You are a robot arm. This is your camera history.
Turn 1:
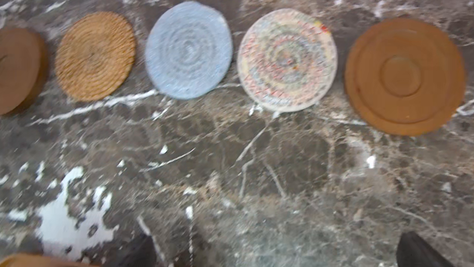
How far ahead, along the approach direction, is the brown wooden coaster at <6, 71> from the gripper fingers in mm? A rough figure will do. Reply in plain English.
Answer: 244mm.
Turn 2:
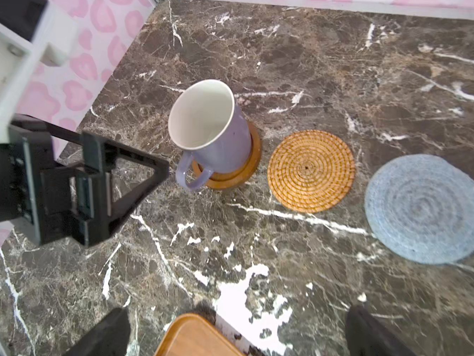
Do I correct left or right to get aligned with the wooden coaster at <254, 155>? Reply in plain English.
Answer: The wooden coaster at <254, 155>? right.
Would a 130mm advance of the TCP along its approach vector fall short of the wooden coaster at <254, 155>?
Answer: yes
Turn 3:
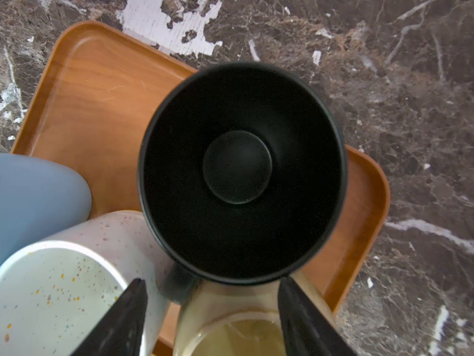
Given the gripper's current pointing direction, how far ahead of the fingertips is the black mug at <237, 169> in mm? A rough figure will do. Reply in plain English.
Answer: Looks like 94mm.
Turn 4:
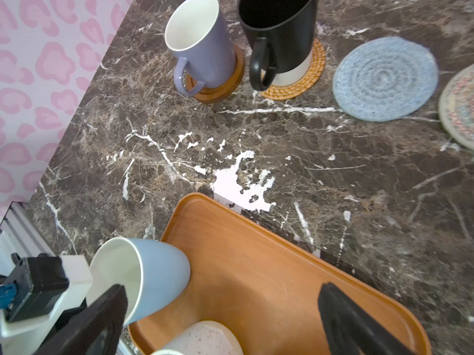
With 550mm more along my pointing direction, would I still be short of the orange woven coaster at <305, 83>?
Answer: no
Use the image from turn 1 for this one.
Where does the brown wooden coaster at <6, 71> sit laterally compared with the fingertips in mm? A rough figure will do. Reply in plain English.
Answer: 337mm left, approximately.
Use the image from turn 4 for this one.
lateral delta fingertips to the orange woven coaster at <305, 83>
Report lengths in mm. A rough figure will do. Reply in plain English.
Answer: Roughly 125mm right for the orange woven coaster at <305, 83>.
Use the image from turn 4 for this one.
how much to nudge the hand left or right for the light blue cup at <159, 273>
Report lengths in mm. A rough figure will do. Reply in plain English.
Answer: 64mm left.
